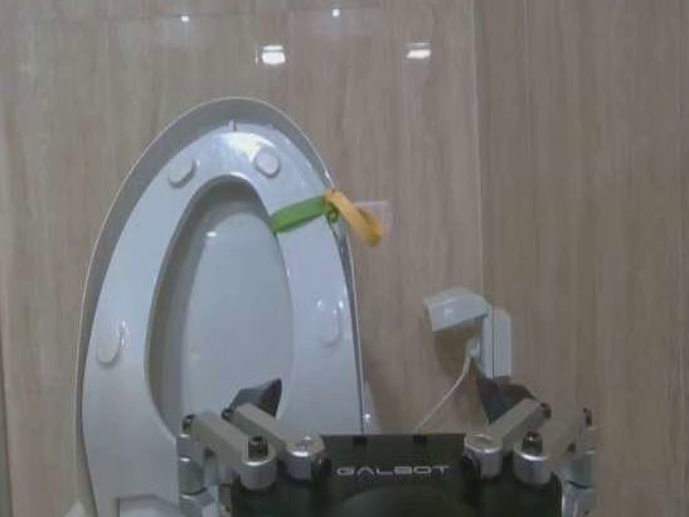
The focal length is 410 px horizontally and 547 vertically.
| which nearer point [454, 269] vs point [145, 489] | point [145, 489] |
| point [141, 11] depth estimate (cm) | 89.8 |
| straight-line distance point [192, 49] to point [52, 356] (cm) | 59.1 |
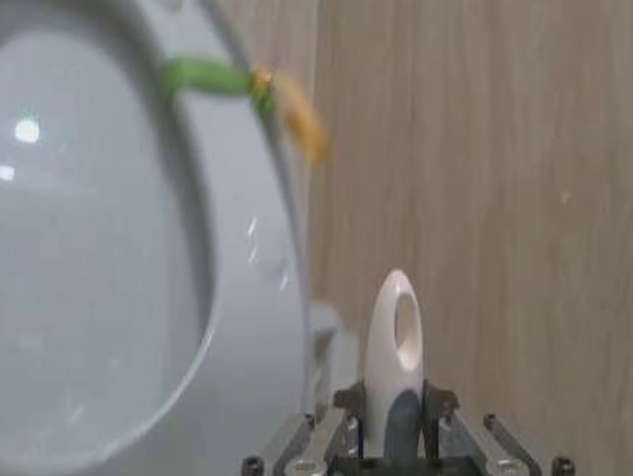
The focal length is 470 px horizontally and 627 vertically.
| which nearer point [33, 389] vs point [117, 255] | point [33, 389] |
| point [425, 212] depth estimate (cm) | 72.0 |
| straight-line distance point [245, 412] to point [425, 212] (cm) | 43.0 |
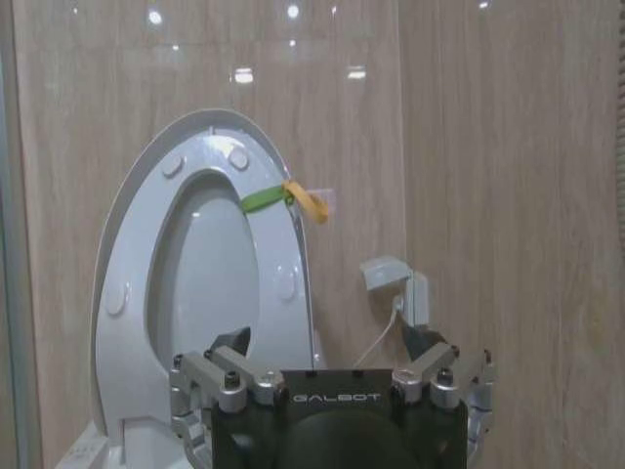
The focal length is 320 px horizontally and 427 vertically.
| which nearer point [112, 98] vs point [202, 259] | point [202, 259] |
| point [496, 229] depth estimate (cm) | 50.5 |
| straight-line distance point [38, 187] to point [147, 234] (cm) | 56.5 |
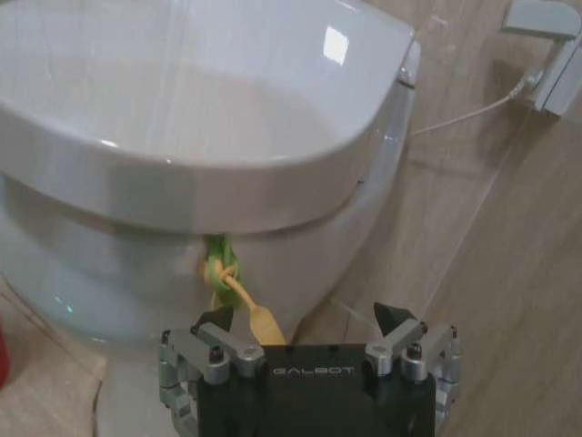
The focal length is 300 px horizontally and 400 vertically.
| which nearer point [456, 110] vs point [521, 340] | point [521, 340] |
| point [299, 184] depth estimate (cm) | 22.7 |
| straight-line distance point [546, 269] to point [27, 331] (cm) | 88.5 |
